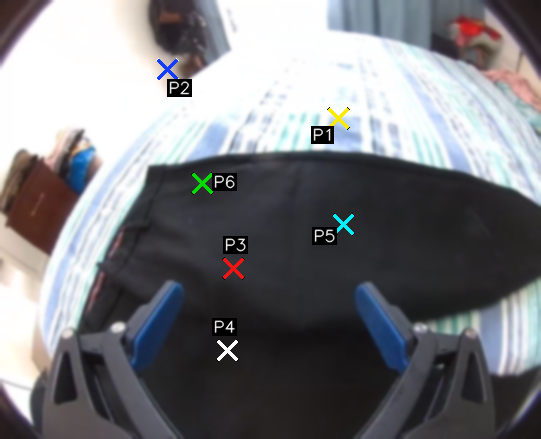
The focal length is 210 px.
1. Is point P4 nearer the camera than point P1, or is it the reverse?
point P4
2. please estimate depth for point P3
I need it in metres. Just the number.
0.165
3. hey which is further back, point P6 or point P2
point P2
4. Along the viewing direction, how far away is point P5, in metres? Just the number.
0.174
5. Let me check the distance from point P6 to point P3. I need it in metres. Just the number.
0.124
